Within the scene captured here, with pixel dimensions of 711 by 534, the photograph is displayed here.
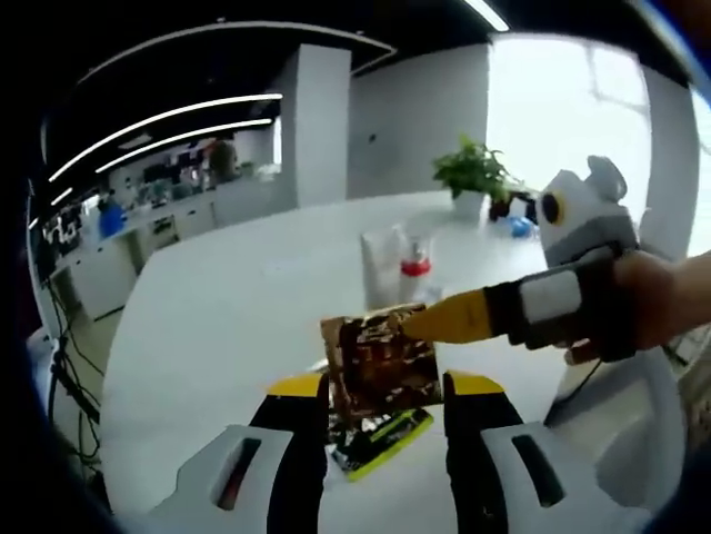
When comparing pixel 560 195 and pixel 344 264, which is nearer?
pixel 560 195

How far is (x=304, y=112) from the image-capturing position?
2088 millimetres

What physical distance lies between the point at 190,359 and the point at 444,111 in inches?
115.48

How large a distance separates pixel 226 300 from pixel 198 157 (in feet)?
15.146

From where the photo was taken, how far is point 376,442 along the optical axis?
8.06 inches

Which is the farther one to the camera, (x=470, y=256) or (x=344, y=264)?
(x=470, y=256)

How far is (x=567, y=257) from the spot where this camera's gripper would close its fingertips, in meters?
0.151

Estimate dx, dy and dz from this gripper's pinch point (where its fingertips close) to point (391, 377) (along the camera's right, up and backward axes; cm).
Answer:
(1.0, -0.8, 0.0)

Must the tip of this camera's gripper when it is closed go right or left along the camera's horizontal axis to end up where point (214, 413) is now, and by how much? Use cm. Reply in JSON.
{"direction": "left", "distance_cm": 20.4}

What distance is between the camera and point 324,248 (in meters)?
0.650

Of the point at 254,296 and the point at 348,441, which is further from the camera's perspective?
the point at 254,296

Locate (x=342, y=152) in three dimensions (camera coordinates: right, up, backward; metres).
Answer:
(-0.437, 1.499, -2.628)

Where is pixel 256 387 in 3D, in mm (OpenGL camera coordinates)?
(-161, -150, -256)

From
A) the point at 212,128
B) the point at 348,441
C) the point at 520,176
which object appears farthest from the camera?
the point at 212,128

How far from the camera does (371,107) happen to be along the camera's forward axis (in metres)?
2.710

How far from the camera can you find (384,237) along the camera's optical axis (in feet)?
0.780

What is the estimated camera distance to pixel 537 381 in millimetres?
259

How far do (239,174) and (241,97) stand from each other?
67.93 inches

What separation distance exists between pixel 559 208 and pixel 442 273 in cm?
41.9

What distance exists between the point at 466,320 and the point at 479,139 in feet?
8.641

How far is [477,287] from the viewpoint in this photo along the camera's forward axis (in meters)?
0.483

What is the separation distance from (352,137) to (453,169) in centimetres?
279.1

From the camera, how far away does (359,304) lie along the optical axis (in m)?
0.428

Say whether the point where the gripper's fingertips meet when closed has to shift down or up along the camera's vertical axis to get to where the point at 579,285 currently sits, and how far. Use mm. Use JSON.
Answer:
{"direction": "up", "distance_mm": 45}

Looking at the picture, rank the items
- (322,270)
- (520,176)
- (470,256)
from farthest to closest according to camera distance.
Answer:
(520,176)
(470,256)
(322,270)

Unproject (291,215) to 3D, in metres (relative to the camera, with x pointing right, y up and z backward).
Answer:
(-0.386, 0.263, -0.982)

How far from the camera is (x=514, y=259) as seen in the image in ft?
2.039
